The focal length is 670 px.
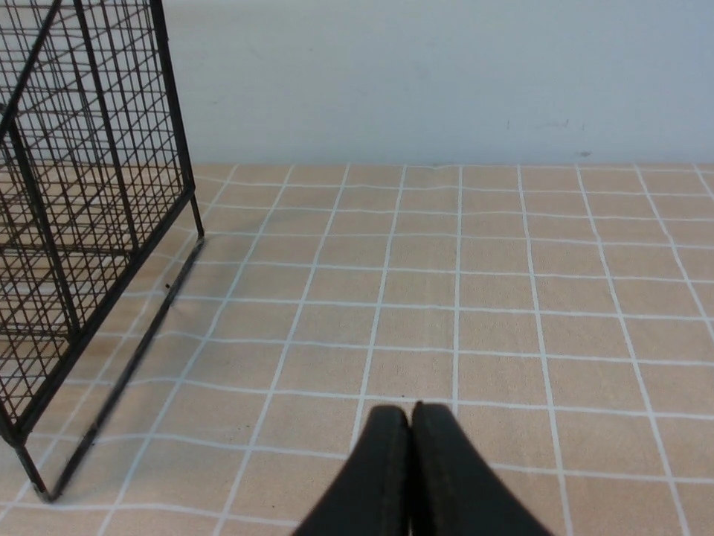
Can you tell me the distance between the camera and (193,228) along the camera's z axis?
57.1 centimetres

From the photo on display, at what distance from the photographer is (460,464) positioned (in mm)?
91

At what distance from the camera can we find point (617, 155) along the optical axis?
0.652 m

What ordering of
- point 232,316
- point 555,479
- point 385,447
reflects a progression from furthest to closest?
point 232,316, point 555,479, point 385,447

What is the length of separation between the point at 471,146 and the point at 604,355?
31.3 centimetres

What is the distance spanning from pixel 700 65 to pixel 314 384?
459 mm

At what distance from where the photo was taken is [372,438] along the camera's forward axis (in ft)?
0.326

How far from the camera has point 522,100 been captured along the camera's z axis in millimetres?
635

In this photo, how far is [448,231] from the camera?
552 millimetres

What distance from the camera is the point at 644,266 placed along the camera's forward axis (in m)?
0.490

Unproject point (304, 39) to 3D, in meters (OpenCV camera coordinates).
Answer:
(-0.048, -0.210, 0.629)

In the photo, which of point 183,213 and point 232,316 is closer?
point 232,316

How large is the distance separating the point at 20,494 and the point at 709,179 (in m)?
0.585

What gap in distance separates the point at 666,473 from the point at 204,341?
0.283 m

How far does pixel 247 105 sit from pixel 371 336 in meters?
0.333

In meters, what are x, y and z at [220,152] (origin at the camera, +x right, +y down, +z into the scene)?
(-0.140, -0.118, 0.706)

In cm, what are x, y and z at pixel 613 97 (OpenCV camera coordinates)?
(23.8, -15.9, 62.2)

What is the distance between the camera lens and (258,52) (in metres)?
0.641

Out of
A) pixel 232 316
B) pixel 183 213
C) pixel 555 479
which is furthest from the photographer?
pixel 183 213

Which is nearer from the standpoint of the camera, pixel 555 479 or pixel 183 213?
pixel 555 479

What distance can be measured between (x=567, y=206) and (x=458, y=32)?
0.185 m

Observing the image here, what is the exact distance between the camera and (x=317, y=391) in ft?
1.301
